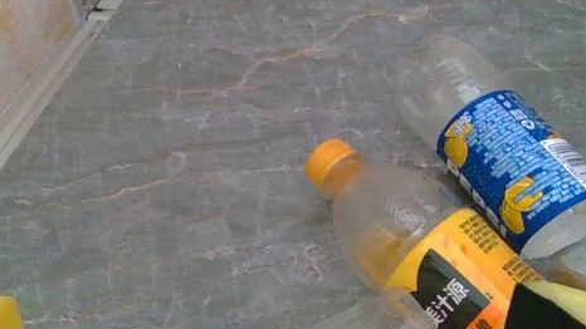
is the orange-juice bottle left of my fingertips?
(a) No
(b) Yes
a
The orange-juice bottle is where the blue label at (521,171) has to end up. Which way does it move, left or right?
(a) left
(b) right
a
If someone slid the blue label over to the orange-juice bottle, would it travel up or down in the frame?
(a) up
(b) down
b
